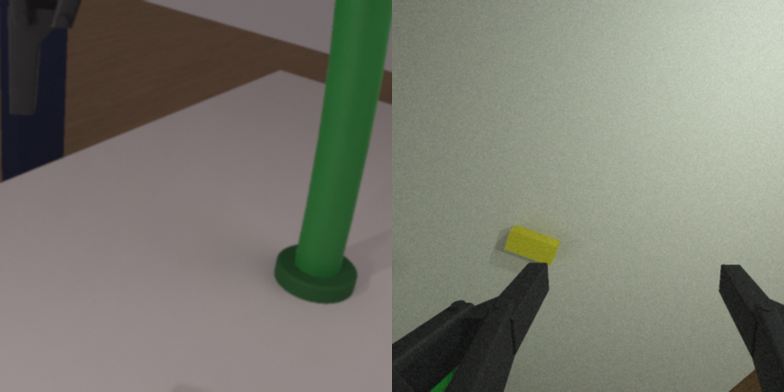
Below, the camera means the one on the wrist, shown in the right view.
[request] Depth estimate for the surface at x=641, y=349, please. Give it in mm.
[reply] 513mm.
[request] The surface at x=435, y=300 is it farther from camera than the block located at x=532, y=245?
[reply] Yes.
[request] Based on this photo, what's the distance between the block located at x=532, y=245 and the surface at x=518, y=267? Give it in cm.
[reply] 6.2cm.
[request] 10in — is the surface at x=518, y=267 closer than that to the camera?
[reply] No.
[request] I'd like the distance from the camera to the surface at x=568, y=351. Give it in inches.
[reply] 21.1in.
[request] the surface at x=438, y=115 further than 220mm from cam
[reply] Yes.
